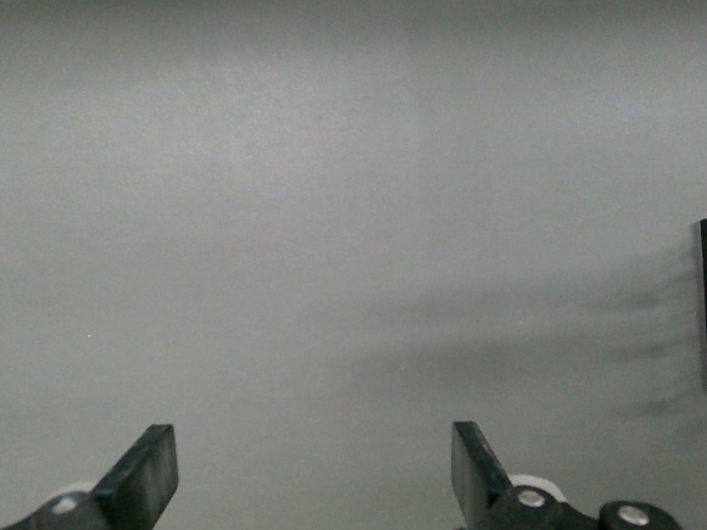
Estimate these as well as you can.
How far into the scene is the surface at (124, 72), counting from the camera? The distance from the camera to the surface at (124, 72) is 541 millimetres.
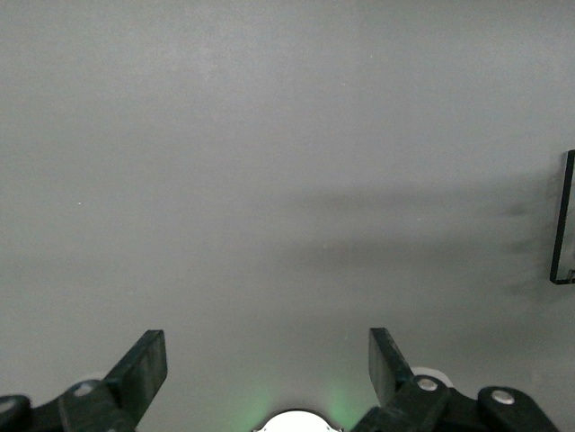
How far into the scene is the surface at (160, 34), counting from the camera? The distance from the camera to the surface at (160, 34) is 478 millimetres.
